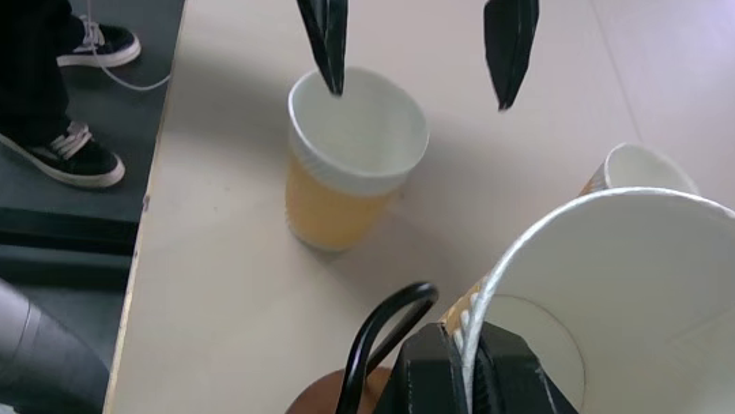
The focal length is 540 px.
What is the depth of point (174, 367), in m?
0.269
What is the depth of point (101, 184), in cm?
113.6
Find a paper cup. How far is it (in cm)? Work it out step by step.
Position in the image: (357, 143)
Opposite edges: (354, 242), (360, 68)
Apparent span = √((360 - 354)² + (242 - 68)²) = 174 px
Real span ≈ 9.7 cm
Distance from the camera = focal length × real span / apparent span = 540 × 9.7 / 174 = 30.1 cm
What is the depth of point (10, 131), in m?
1.006
